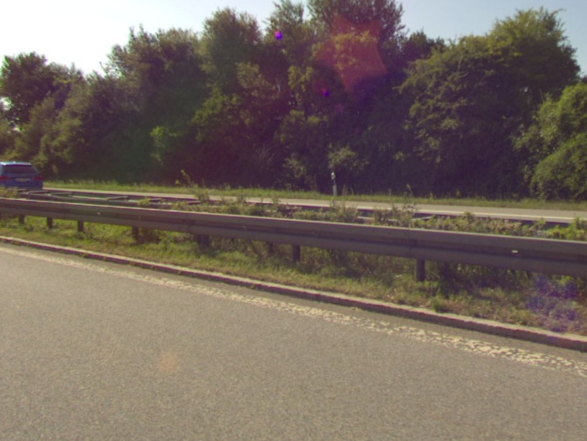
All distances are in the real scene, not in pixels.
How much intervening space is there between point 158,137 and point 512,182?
21795 millimetres

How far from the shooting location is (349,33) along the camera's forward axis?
31093mm

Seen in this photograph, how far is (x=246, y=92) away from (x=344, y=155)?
10804 millimetres

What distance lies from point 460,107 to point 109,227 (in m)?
17.3

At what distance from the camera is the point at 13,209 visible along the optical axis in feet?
46.8

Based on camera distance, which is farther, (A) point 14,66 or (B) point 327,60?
(A) point 14,66

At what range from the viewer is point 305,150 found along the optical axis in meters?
33.2

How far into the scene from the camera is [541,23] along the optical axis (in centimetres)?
2702

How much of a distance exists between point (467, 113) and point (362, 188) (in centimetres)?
568

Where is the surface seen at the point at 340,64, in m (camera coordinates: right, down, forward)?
(2.23, -7.07, 30.83)

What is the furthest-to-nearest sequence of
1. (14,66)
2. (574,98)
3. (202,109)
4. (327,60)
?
(14,66), (202,109), (327,60), (574,98)

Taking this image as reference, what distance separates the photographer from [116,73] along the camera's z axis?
4761cm

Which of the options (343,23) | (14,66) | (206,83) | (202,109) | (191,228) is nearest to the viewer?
(191,228)

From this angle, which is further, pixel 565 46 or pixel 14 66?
pixel 14 66

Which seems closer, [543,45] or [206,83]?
[543,45]

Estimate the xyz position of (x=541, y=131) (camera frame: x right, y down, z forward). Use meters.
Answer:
(8.86, -3.03, 22.89)

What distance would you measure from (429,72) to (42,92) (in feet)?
148

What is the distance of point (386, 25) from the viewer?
112 feet

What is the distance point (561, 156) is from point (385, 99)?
11880 millimetres

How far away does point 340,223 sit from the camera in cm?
745

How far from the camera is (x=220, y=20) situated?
129 ft

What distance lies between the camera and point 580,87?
22.2 meters

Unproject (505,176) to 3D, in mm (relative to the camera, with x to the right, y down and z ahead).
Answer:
(7844, -1534, 24010)
